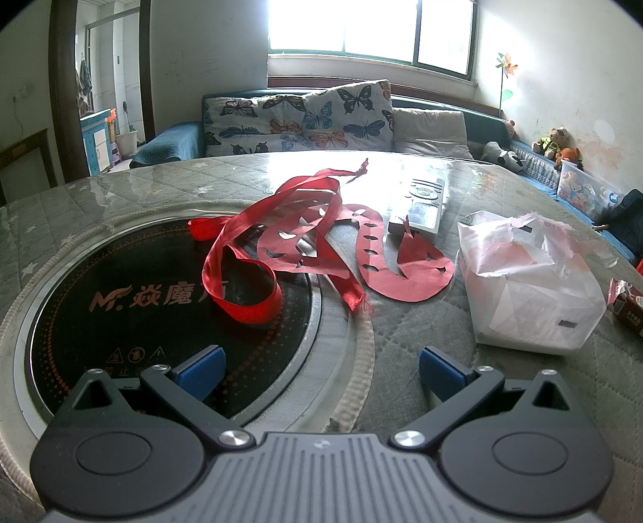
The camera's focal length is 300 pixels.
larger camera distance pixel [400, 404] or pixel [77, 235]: pixel [77, 235]
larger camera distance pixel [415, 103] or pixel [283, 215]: pixel [415, 103]
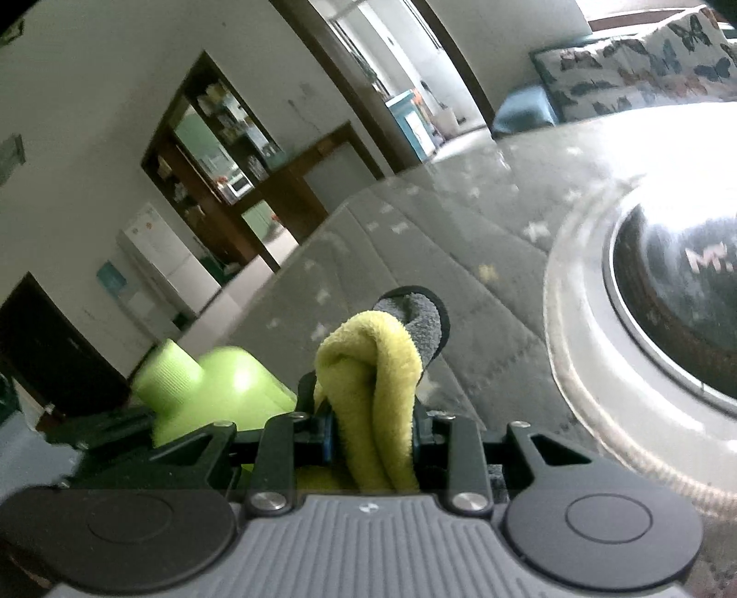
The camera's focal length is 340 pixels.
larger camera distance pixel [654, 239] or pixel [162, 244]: pixel [162, 244]
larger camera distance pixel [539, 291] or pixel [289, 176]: pixel [289, 176]
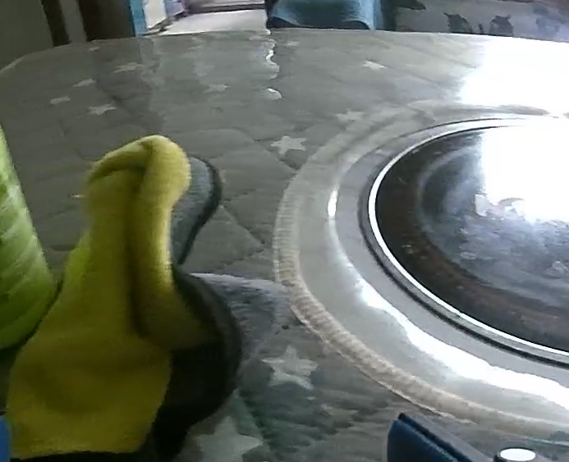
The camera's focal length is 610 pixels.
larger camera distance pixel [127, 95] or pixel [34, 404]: pixel [127, 95]
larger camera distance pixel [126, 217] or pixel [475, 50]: pixel [475, 50]
